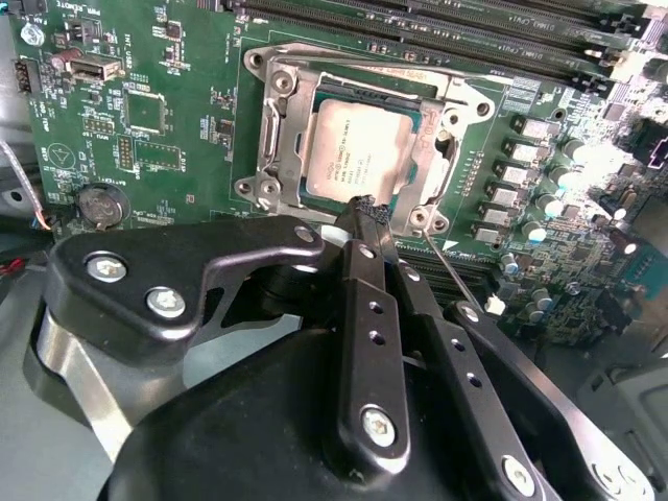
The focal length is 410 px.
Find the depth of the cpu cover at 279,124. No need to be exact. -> That's 0.17 meters.
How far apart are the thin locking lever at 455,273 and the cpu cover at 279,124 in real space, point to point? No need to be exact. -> Close to 0.11 meters.
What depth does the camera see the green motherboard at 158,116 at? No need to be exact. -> Close to 0.18 meters.
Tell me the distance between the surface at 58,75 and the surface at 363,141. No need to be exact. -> 0.13 meters
